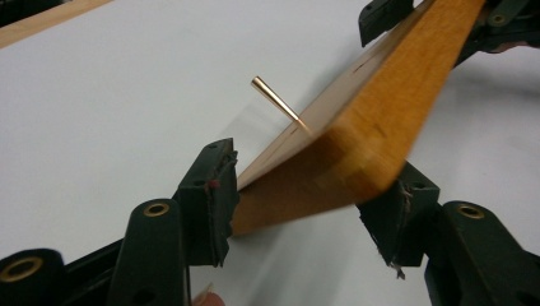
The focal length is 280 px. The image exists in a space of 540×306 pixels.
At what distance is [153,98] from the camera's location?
23.5cm

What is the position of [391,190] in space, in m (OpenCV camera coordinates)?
(0.034, 0.010, 0.077)

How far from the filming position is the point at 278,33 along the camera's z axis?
31.2cm

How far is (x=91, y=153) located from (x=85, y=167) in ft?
0.040

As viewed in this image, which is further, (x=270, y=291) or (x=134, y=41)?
(x=134, y=41)

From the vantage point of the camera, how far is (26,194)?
173mm

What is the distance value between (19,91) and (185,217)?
0.848 feet

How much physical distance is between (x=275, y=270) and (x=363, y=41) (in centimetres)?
15.4

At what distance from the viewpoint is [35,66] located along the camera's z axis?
256mm

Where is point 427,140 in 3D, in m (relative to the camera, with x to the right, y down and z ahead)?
(0.123, -0.010, 0.216)

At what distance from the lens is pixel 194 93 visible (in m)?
0.241

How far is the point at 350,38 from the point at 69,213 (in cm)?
30.7

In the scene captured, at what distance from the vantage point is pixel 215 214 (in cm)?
7.7

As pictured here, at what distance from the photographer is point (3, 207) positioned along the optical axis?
0.167m

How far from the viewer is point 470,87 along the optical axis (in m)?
0.263

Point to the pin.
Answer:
(274, 98)

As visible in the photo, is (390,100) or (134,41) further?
(134,41)

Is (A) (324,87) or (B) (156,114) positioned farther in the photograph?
(A) (324,87)
